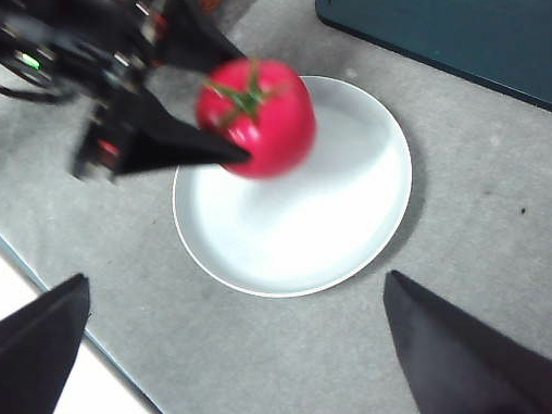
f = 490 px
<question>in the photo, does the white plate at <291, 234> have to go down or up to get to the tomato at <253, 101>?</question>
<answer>Up</answer>
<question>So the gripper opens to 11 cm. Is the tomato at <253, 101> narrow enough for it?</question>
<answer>Yes</answer>
